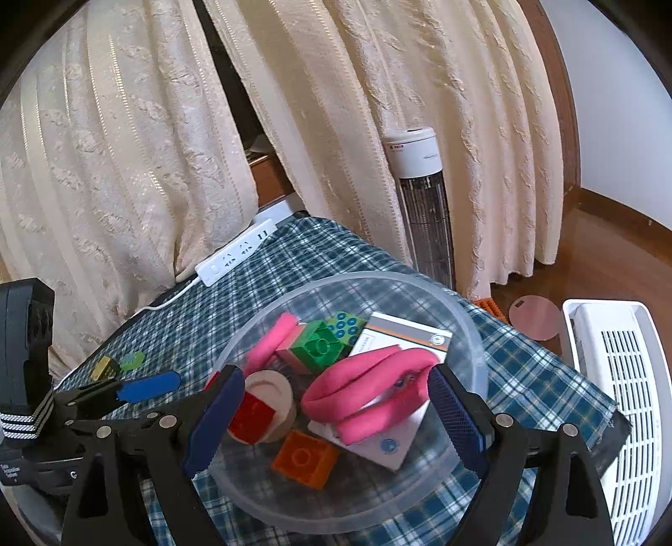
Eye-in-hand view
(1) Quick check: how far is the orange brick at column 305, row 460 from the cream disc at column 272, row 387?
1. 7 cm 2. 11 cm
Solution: 1.
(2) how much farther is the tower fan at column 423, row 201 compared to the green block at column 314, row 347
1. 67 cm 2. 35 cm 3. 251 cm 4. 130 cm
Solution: 2.
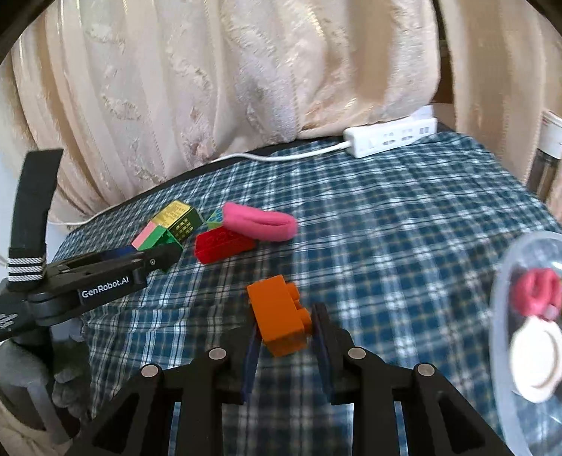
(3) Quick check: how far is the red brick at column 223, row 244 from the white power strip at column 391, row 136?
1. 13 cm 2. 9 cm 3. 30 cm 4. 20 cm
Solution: 3.
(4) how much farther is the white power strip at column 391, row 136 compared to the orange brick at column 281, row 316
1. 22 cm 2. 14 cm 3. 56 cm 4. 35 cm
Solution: 1.
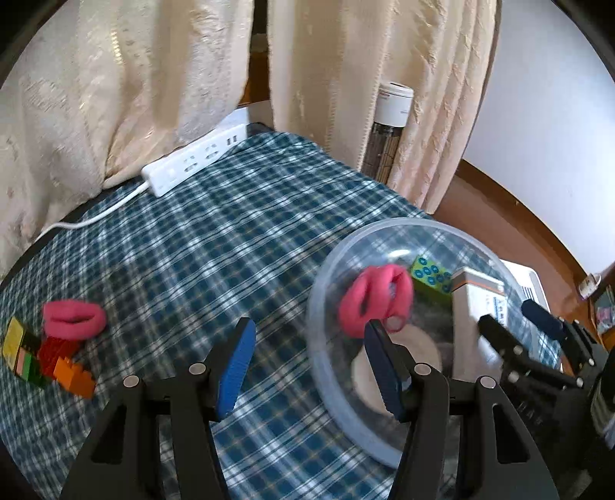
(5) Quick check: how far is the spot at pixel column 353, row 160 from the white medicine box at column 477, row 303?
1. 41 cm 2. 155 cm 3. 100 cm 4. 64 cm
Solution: 1.
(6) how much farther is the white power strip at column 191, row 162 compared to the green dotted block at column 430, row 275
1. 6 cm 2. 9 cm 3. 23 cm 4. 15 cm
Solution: 2.
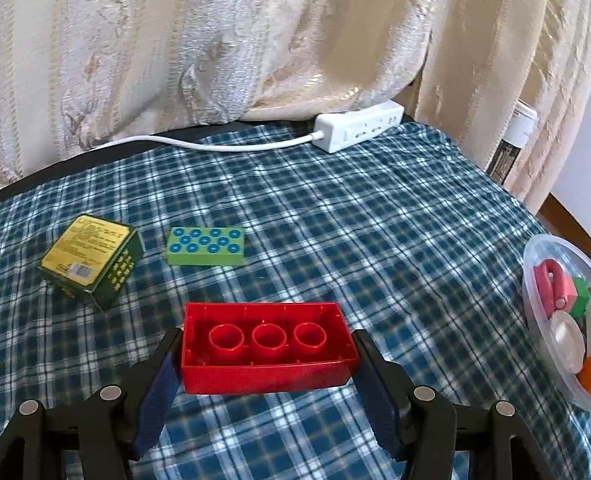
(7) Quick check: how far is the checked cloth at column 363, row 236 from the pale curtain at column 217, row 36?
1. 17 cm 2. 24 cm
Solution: 2.
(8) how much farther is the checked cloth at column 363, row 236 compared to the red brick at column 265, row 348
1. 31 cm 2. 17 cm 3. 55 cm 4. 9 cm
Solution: 2.
